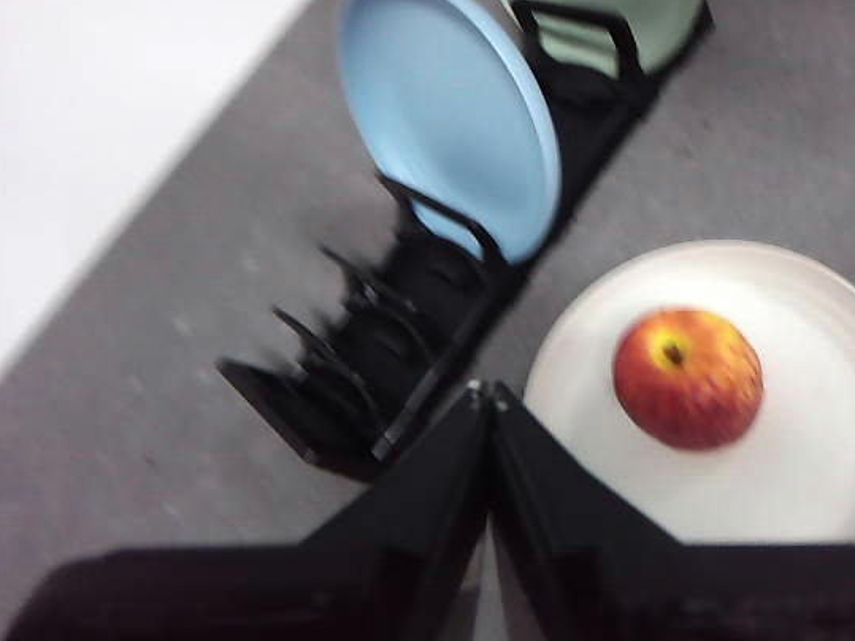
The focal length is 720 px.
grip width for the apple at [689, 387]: 71 mm
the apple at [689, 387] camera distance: 345 mm
